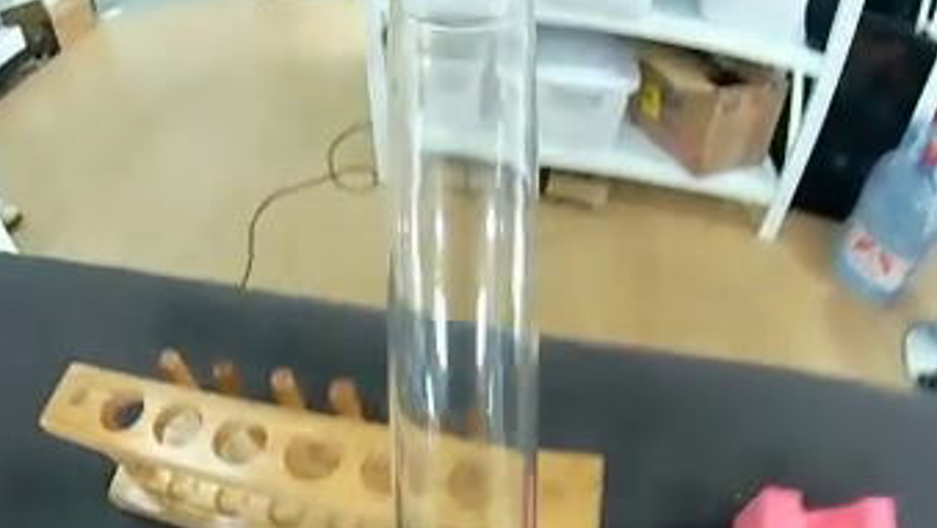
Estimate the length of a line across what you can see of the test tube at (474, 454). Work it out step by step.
Actual size ≈ 2.4 cm
Edges: (393, 454), (534, 454)
Size in the image = 534 - 393 = 141 px
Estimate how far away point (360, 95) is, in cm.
201.7
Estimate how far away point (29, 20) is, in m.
2.325
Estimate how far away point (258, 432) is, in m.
0.215
